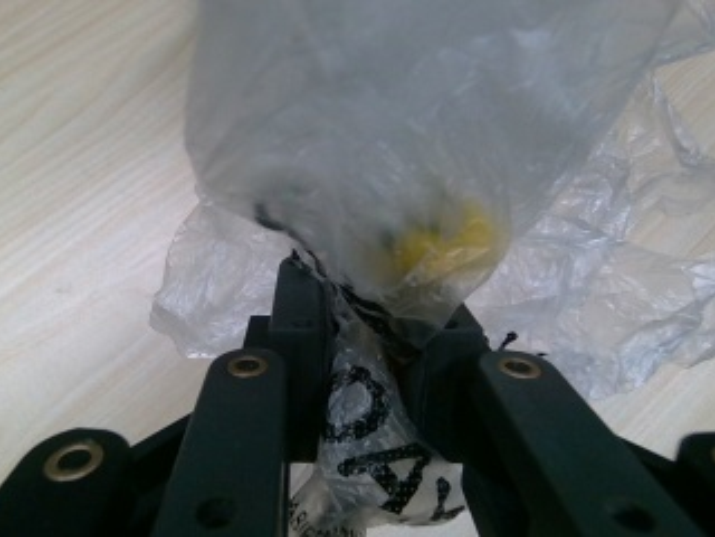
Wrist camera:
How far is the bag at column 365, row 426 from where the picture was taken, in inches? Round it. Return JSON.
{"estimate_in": 3}

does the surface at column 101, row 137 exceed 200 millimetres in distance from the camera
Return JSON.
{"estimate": true}

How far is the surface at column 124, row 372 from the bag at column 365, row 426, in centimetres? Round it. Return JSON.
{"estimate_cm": 17}

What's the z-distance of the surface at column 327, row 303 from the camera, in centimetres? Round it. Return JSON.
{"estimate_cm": 10}

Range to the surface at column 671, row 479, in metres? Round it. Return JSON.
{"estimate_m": 0.07}

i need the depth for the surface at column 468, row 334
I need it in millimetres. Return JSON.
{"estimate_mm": 85}

